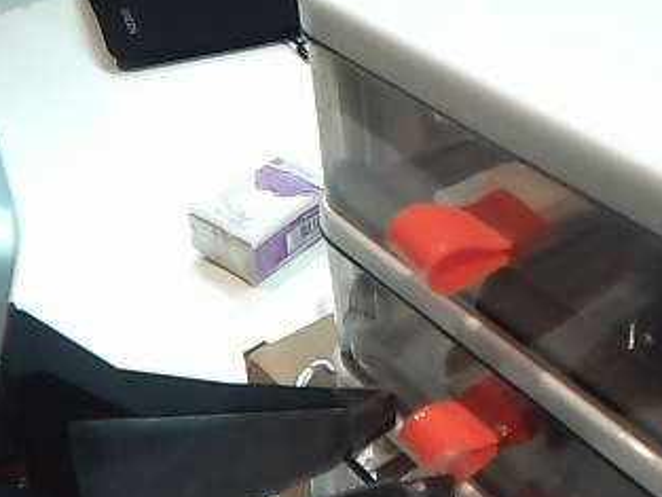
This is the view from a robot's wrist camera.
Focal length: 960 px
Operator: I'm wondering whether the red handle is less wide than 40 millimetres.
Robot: Yes.
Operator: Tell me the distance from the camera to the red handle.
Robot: 200 millimetres.
